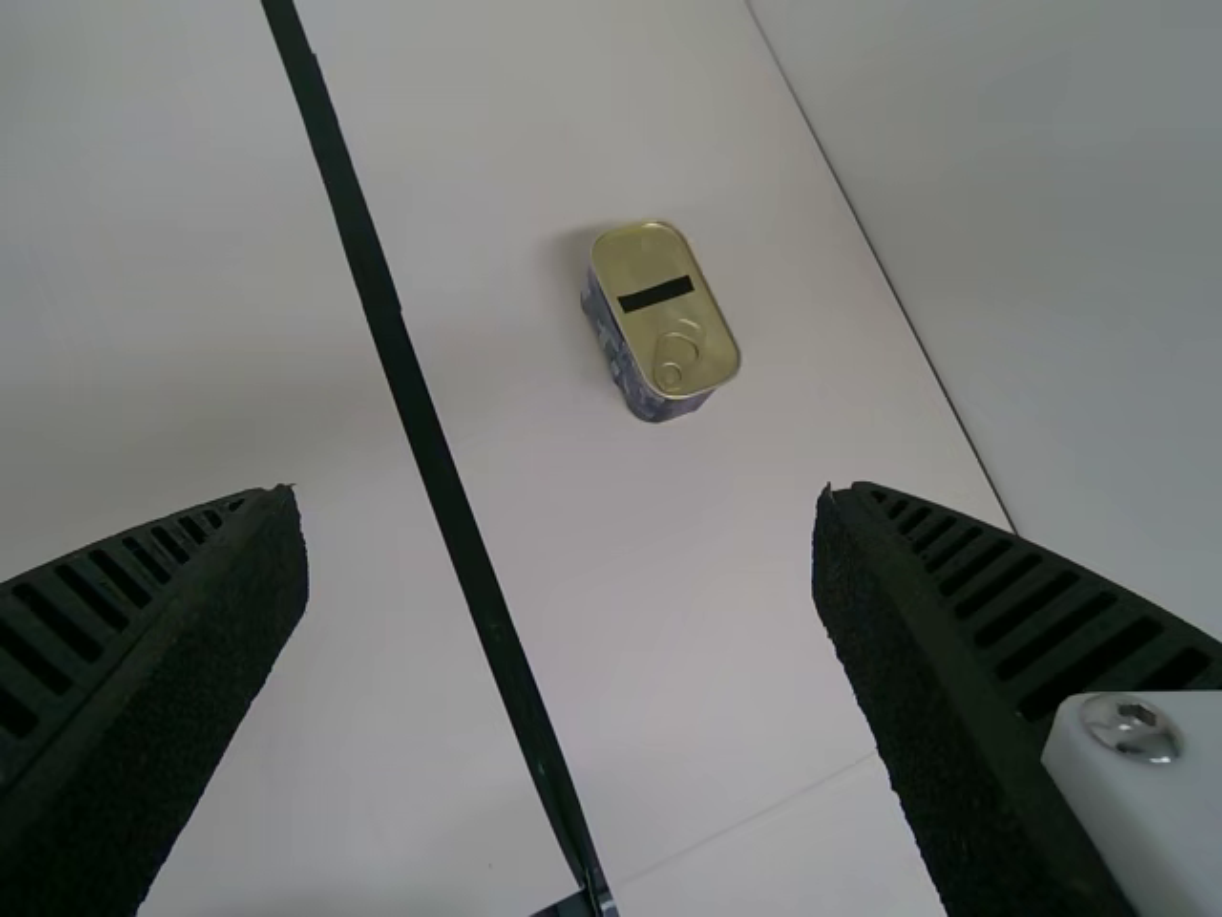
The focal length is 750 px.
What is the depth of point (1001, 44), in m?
0.373
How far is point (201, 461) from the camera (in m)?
0.365
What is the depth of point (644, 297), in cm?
39.4
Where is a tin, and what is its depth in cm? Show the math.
Location: (659, 316)
Edges: (610, 229), (697, 405)
Size in the image = sqrt((697 - 610)^2 + (405 - 229)^2) = 196 px
Actual size ≈ 10.5 cm
Depth = focal length * actual size / size in the image = 750 * 10.5 / 196 = 40.2 cm
